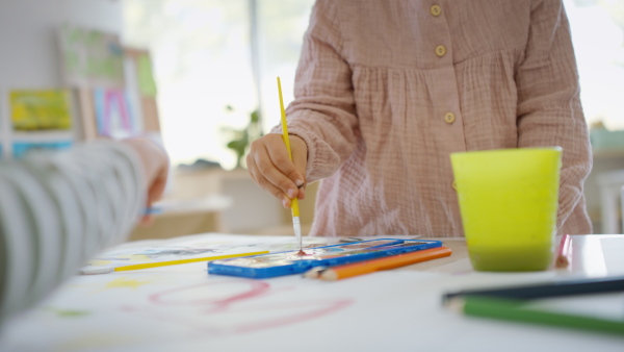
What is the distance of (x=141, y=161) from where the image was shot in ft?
1.45

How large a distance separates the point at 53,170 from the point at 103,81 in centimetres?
235

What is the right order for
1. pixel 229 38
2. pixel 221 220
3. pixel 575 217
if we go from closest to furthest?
pixel 575 217 < pixel 221 220 < pixel 229 38

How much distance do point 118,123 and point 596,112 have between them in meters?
2.32

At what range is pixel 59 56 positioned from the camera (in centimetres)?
231

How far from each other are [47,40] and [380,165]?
5.86 feet

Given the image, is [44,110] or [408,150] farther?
[44,110]

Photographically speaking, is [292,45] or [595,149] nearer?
[595,149]

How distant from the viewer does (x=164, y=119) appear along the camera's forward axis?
9.80 ft

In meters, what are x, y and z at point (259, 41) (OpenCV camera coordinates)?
(-0.32, -0.81, 3.46)

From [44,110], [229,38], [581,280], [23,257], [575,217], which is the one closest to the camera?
[23,257]

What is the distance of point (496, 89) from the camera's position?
3.23 ft

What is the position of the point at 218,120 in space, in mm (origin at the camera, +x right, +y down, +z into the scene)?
(-515, -308, 3182)

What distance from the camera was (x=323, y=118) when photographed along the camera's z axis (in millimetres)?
989

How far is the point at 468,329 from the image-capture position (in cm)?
32

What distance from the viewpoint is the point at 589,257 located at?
55 centimetres

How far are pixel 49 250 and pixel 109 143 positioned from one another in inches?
4.7

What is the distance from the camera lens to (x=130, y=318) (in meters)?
0.39

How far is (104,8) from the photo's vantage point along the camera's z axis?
8.27ft

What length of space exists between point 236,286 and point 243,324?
12 cm

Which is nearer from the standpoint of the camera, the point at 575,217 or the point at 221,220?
the point at 575,217

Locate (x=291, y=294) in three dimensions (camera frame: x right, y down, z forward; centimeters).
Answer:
(-2, 9, 43)

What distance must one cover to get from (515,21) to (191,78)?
2.39m
